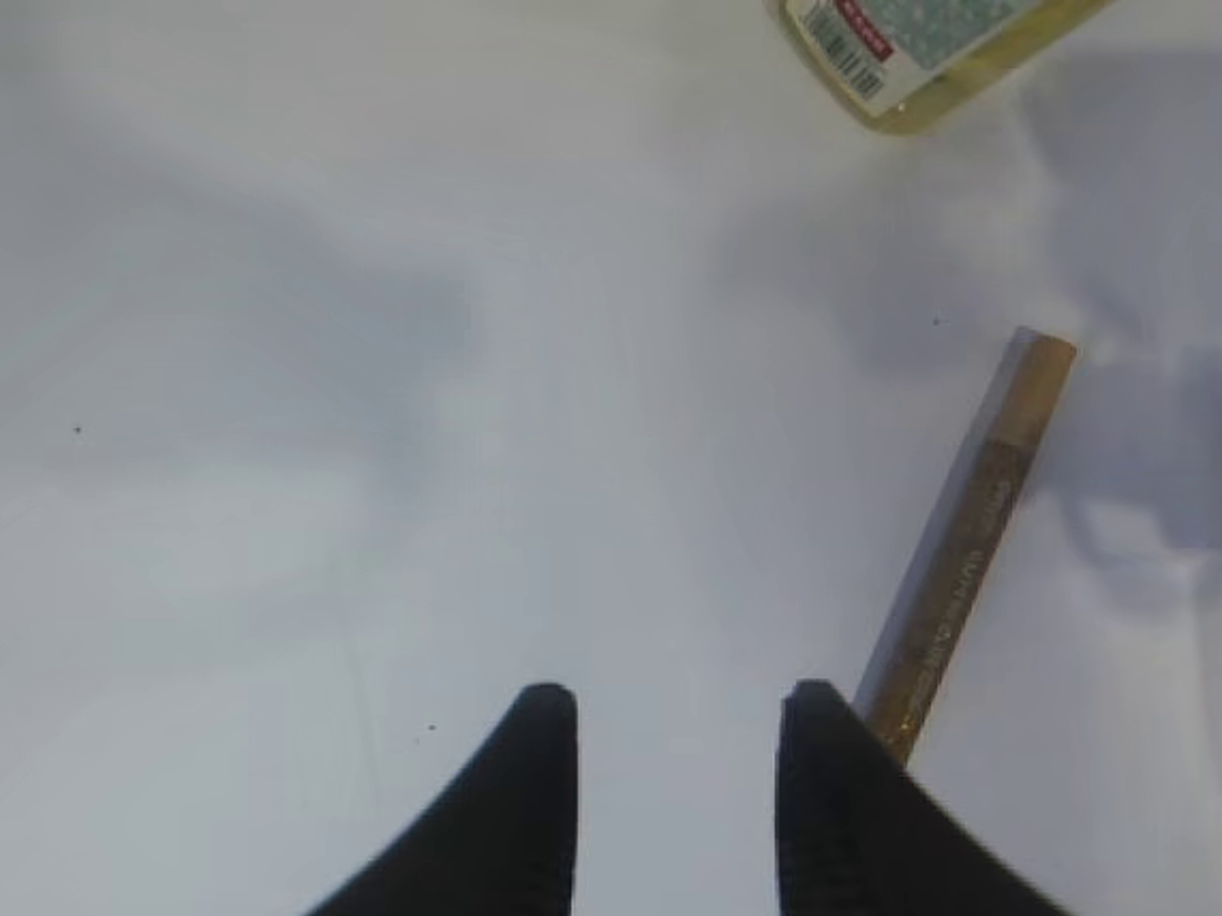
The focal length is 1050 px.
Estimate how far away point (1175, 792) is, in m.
0.311
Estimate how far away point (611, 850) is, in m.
0.284
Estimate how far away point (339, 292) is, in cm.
26.6
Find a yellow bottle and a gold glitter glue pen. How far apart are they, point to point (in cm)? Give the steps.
Yellow bottle: at (904, 63), depth ~ 24.6 cm
Gold glitter glue pen: at (942, 604), depth ~ 28.6 cm
Difference in the image plane ~ 13.2 cm
Depth difference = 28.6 - 24.6 = 4.0 cm
Total distance = sqrt(difference in the image plane**2 + depth difference**2) = sqrt(13.2**2 + 4.0**2) = 13.8 cm
